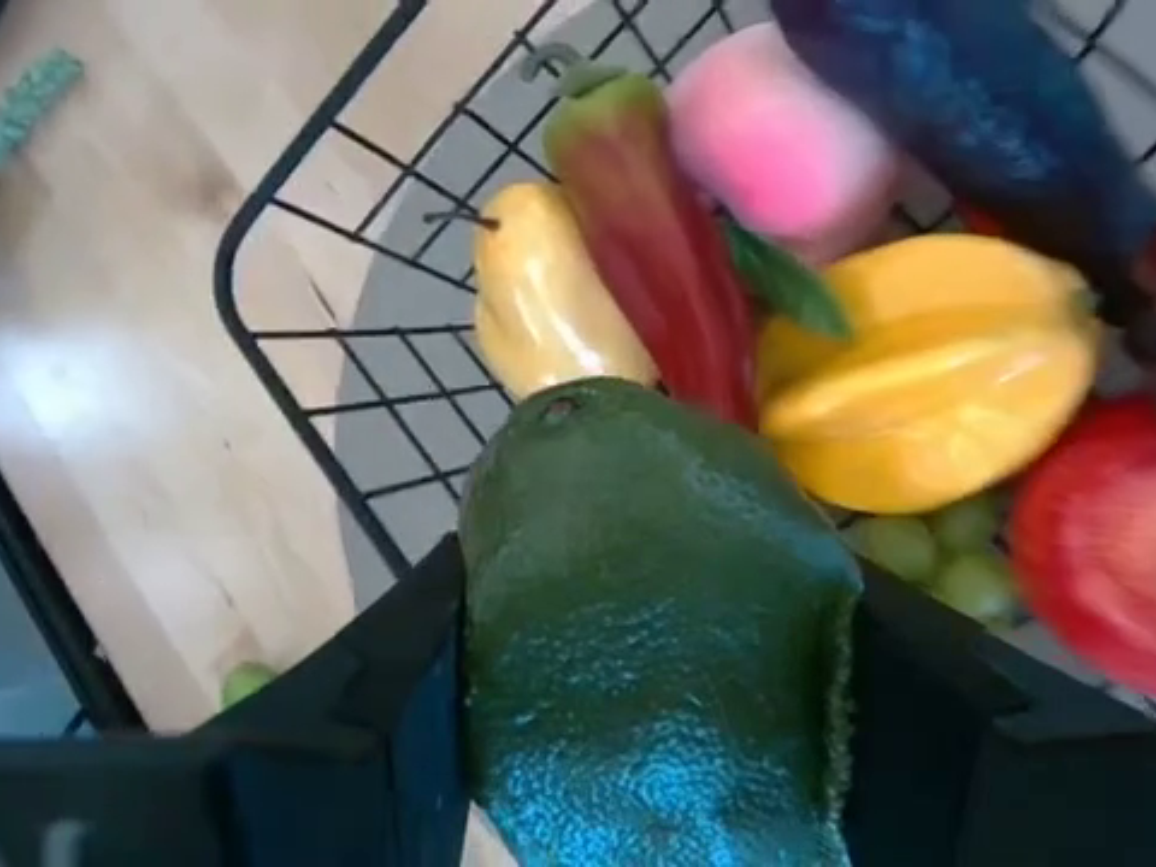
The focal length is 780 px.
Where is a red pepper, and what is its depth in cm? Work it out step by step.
Position in the image: (649, 225)
Edges: (600, 272), (716, 220)
Size in the image = √((716 − 600)² + (272 − 220)²) = 127 px
Physical size ≈ 3.5 cm
Depth = focal length × physical size ÷ size in the image = 780 × 3.5 ÷ 127 = 21.5 cm
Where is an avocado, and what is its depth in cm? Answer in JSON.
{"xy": [665, 579], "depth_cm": 7.9}
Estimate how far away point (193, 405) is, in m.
0.385
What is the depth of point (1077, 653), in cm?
19.8
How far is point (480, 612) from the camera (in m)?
0.080
